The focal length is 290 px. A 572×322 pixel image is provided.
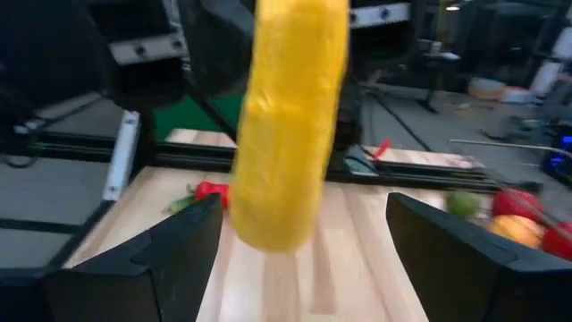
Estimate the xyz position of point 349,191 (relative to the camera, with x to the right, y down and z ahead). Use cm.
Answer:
(12.0, 6.2, 54.7)

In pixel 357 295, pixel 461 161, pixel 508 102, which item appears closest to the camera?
pixel 357 295

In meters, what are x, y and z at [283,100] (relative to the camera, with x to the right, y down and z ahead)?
(0.000, -0.016, 0.079)

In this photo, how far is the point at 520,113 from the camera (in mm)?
4208

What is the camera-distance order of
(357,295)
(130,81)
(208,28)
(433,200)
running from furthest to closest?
(433,200), (357,295), (130,81), (208,28)

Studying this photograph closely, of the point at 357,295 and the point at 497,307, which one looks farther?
the point at 357,295

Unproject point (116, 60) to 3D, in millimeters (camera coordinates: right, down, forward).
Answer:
(-90, -53, 155)

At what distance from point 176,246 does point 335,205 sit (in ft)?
1.488

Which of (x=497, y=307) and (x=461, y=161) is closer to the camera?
(x=497, y=307)

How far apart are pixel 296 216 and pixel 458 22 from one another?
5.159m

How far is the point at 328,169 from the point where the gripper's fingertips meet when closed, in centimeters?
46.4

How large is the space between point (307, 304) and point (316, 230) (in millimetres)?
129

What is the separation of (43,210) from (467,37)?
521.7 centimetres

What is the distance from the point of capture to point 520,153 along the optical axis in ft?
10.339

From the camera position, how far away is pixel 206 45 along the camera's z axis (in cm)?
14.8

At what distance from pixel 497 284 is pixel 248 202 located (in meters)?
0.064

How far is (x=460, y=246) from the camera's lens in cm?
7.0

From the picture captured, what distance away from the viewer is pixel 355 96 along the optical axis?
49.1 centimetres

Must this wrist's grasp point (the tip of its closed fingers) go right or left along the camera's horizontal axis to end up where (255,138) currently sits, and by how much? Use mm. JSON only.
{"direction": "left", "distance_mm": 19}

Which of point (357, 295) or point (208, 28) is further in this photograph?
point (357, 295)

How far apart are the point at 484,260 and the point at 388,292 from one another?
0.334 metres

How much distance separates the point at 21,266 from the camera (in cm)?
32.4

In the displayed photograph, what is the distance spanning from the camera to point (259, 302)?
32.2 centimetres

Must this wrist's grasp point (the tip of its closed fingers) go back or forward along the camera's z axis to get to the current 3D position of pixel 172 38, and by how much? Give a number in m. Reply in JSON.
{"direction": "forward", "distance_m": 0.048}

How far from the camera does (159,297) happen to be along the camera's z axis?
0.063 m

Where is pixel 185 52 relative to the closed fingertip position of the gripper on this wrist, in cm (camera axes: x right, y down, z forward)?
(-6.3, -7.5, 4.5)

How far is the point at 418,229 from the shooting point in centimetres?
8.7
